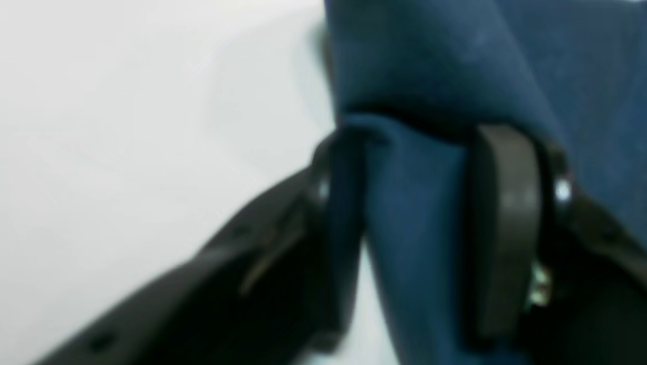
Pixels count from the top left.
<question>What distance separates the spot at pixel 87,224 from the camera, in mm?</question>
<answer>~104 mm</answer>
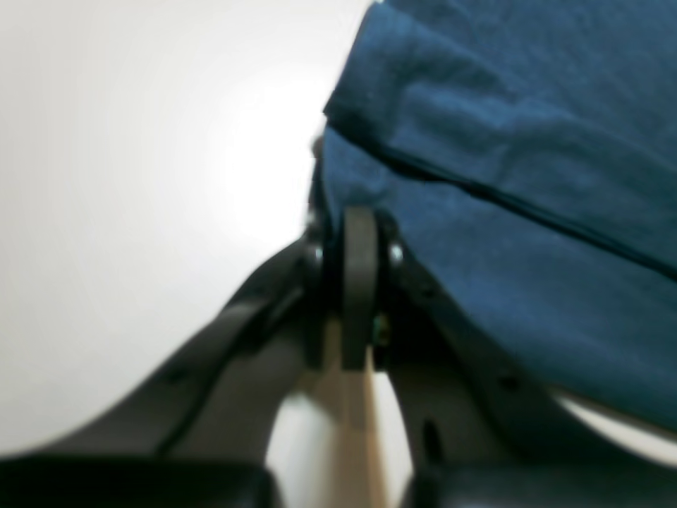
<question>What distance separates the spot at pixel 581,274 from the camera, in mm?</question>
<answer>~152 mm</answer>
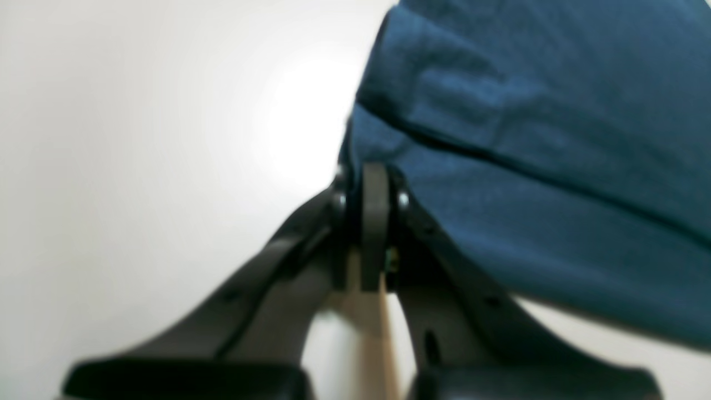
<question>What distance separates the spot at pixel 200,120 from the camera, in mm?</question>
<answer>~139 mm</answer>
